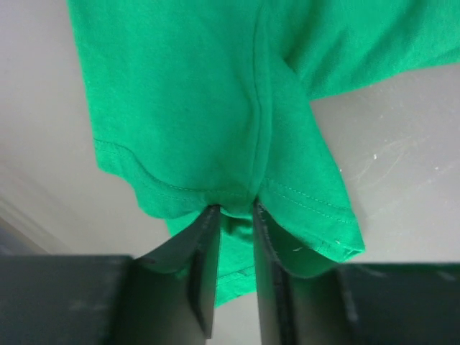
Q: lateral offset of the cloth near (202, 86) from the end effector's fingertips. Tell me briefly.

1.6 cm left or so.

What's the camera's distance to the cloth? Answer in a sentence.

The cloth sits about 13.1 cm away.

